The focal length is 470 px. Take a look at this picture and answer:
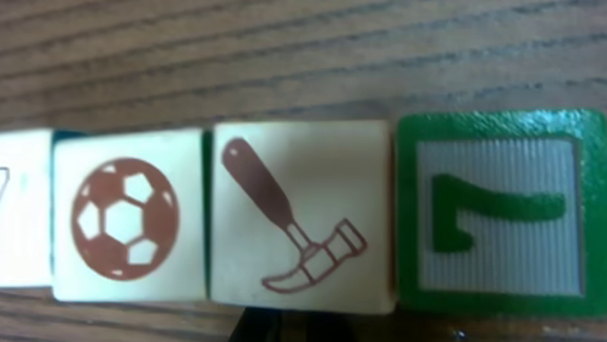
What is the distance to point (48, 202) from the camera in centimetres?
8.7

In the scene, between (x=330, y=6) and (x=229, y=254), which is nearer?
(x=229, y=254)

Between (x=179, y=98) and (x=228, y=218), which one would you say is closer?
(x=228, y=218)

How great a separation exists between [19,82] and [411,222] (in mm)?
112

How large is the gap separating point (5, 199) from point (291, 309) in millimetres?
58

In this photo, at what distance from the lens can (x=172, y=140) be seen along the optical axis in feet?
0.267

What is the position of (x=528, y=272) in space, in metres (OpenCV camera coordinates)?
(0.033, 0.015, 0.068)

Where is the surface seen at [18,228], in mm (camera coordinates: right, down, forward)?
(-53, 11, 88)

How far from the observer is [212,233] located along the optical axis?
79 millimetres

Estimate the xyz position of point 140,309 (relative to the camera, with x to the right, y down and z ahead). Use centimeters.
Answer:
(-3.9, 3.3, 11.4)

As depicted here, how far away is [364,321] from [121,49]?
0.289ft

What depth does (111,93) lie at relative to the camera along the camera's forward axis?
0.118 meters

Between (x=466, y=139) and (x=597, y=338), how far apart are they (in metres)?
0.054

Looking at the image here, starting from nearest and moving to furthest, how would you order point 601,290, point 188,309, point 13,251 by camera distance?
point 601,290
point 13,251
point 188,309

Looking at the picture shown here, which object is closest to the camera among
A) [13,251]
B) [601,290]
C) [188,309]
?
[601,290]

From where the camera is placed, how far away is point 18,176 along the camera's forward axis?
8.8 cm

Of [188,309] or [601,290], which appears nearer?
[601,290]

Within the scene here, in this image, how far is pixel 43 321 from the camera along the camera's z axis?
12.0 cm

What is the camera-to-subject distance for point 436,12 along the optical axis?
0.100 metres

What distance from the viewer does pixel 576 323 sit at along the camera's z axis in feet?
0.304

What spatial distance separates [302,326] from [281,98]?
0.052 metres

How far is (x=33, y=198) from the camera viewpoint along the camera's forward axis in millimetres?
87
